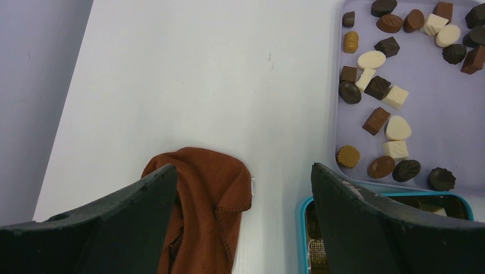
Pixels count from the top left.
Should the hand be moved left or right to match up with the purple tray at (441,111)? In this image, the purple tray at (441,111) sits on the gripper's right.
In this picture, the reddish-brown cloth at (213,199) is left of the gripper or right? To grasp the reddish-brown cloth at (213,199), the jaws have to slide left.
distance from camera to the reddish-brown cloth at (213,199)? The reddish-brown cloth at (213,199) sits 334 mm from the camera.
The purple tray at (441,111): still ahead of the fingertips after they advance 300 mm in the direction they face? No.
